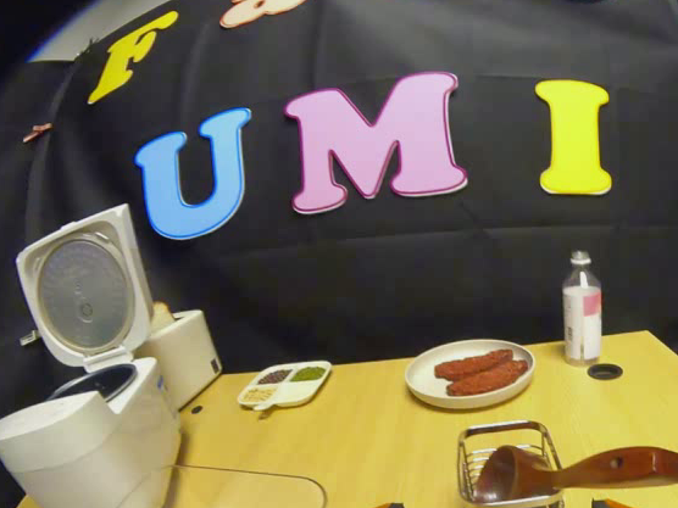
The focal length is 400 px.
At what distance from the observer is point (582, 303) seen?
47.1 centimetres

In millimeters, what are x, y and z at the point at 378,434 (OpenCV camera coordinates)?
(38, 256, 450)

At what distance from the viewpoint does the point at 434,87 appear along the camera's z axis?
2.480ft

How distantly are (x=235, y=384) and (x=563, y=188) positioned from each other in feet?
2.653

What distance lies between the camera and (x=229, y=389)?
0.734m

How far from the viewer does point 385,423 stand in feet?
1.547

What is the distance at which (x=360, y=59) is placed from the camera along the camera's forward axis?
787 millimetres

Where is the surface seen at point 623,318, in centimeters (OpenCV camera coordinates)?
(61.5, 14.2, 68.0)

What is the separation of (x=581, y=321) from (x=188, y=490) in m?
0.615

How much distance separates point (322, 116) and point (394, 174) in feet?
0.736

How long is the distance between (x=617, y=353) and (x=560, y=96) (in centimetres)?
62.1

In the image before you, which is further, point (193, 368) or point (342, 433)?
point (193, 368)

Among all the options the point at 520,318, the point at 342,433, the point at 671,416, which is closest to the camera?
the point at 671,416

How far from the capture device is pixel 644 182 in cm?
65.3

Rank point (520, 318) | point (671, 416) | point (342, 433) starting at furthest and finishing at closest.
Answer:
point (520, 318), point (342, 433), point (671, 416)

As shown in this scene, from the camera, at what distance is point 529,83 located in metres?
0.708

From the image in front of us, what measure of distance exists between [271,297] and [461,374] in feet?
1.572

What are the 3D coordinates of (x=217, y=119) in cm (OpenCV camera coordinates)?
(-31.9, -36.5, 85.8)

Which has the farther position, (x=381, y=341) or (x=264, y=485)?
(x=381, y=341)

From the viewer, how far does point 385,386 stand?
0.587 metres

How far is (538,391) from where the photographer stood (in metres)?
0.442

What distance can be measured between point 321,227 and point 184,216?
0.351 metres

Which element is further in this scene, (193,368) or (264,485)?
(193,368)
